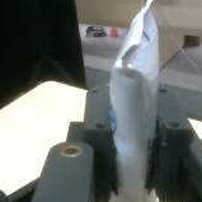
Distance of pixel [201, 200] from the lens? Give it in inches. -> 2.8 in
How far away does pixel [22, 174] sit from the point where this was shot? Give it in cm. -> 43.9 cm
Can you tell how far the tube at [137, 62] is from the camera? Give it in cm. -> 7.3 cm
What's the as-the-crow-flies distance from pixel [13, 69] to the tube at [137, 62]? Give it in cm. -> 153.5 cm
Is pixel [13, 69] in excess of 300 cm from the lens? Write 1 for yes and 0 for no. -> 0
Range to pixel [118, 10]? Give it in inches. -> 67.0 in
